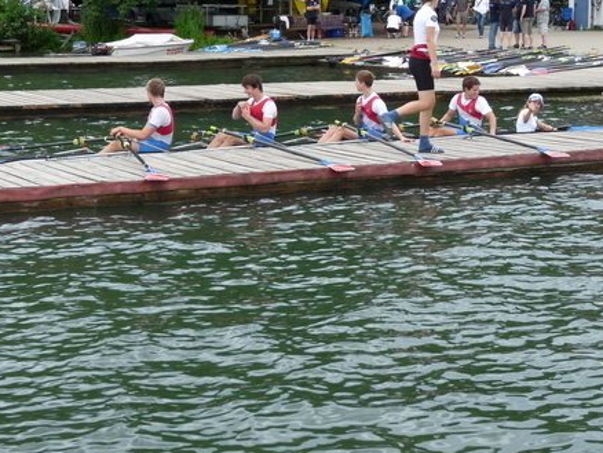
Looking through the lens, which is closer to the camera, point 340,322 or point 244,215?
point 340,322

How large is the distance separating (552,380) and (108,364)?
131 inches

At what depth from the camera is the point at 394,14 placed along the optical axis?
46.2 metres

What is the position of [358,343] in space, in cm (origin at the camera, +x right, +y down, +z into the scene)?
(46, 94, 867)

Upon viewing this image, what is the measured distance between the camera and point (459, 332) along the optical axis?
29.2 feet

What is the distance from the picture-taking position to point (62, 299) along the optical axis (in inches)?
387

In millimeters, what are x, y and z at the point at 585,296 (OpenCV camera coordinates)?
(2584, 637, 9846)

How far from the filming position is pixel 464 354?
8.42 metres

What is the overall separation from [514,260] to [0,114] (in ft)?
45.5

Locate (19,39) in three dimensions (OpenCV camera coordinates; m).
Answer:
(-10.76, -7.16, 41.12)

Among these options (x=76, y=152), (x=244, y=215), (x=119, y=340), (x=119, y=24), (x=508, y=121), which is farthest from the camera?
(x=119, y=24)

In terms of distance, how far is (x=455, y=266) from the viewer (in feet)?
35.7

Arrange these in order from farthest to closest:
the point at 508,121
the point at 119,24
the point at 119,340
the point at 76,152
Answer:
the point at 119,24
the point at 508,121
the point at 76,152
the point at 119,340

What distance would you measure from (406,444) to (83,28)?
4080cm

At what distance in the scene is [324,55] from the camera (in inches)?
1422

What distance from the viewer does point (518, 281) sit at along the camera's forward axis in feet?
33.9

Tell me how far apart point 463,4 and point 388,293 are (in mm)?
38960

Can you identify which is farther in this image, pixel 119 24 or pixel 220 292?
pixel 119 24

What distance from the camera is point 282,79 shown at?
31322mm

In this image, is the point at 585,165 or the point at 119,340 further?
the point at 585,165

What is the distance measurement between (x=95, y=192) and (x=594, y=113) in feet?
42.0

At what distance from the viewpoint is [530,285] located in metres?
10.2

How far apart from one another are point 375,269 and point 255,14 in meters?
41.4
